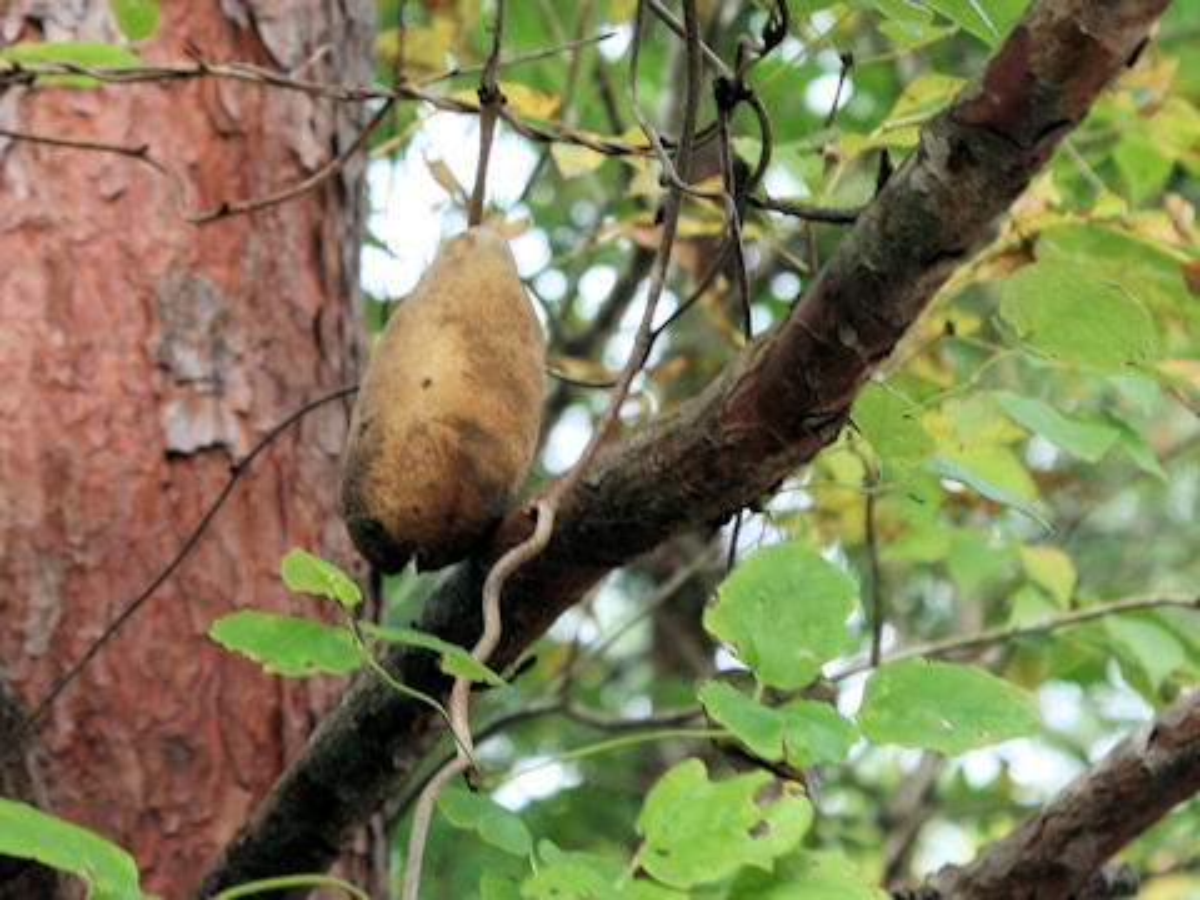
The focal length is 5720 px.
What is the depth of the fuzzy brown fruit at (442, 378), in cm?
149.7
